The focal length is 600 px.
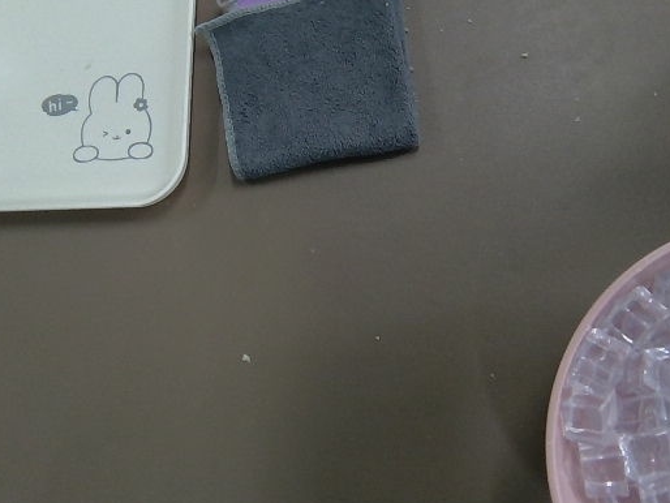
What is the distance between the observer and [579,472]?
28.3 cm

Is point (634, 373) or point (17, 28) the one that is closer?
point (634, 373)

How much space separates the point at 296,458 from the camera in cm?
36.5

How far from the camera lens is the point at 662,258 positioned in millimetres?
254

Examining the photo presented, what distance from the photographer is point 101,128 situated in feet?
1.39

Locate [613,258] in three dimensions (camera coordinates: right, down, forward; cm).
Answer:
(16.1, 0.4, 34.7)

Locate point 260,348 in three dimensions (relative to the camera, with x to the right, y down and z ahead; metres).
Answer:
(-0.047, 0.061, 0.379)

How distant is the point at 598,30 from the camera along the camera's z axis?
0.37 meters

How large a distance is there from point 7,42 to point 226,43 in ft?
0.58

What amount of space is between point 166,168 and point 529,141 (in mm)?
236

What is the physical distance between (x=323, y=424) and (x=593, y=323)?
17.3 centimetres

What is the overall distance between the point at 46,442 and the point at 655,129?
1.407ft

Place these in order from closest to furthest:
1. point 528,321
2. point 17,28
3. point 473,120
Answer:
point 528,321
point 473,120
point 17,28

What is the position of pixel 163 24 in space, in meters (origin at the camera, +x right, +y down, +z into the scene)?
(-0.121, -0.161, 0.426)

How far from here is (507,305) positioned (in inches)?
13.96

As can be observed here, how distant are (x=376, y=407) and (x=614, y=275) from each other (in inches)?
6.25

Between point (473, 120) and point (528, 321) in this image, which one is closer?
point (528, 321)

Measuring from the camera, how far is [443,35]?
0.39m

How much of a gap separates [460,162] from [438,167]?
0.046 feet

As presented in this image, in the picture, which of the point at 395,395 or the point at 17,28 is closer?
the point at 395,395

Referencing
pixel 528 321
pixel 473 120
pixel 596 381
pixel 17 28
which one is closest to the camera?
pixel 596 381

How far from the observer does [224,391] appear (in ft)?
1.25

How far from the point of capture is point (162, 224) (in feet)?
1.33
